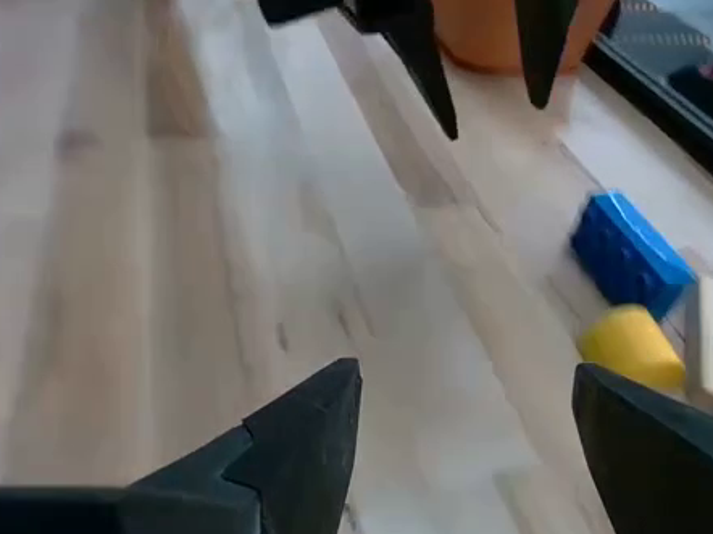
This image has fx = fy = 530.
> Suppose the picture is rotated 270 degrees counterclockwise. Is the blue block located at (642, 275) then in the bottom or top half?
bottom
> To centre the yellow block located at (625, 344), which direction would be productive to pan, left or right?
right
